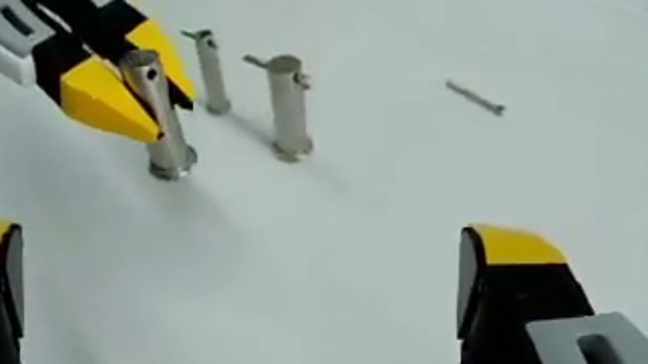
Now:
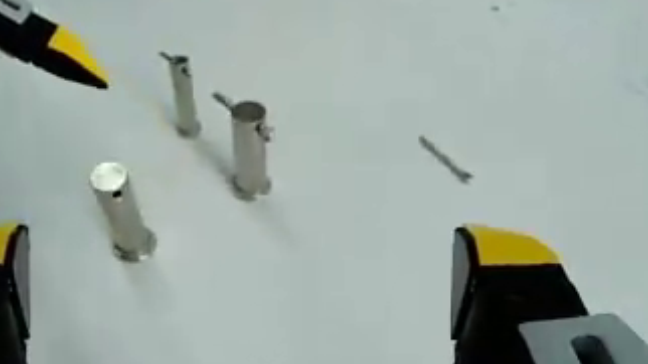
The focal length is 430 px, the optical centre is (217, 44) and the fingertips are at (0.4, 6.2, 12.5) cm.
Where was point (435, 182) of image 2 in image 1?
[468, 118]
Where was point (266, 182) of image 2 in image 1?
[307, 141]
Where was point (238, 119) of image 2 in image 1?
[274, 73]
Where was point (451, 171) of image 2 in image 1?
[482, 107]
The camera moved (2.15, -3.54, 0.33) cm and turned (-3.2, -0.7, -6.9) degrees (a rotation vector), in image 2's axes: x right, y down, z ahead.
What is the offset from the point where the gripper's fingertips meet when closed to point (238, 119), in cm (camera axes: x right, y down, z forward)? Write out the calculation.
Match in image 1: (274, 73)
Lens distortion: small
Without the rotation = (274, 73) rotated by (3.2, 0.7, 6.9) degrees = (277, 56)
Shift in y = 56 - 119 = -63 px
Pixels from centre = 56 - 44 = 12 px
Depth = (focal length × move down - pixels from centre × move ahead) / shift = (430 × (-3.54) - 12 × 0.33) / (-63) = (-1522.2 - 3.96) / (-63) = -1526.16 / (-63) = 24.2 cm
Right of the camera = (x - centre x) × depth / focal length = (238 - 217) × 24.2 / 430 = 1.2 cm
Down from the camera = (y - centre y) × depth / focal length = (119 - 44) × 24.2 / 430 = 4.2 cm
From the fingertips = (right, down, depth) - fingertips = (1.2, 4.2, 24.2) - (0.4, 6.2, 12.5) = (0.8, -2.0, 11.7) cm
Between the fingers? no
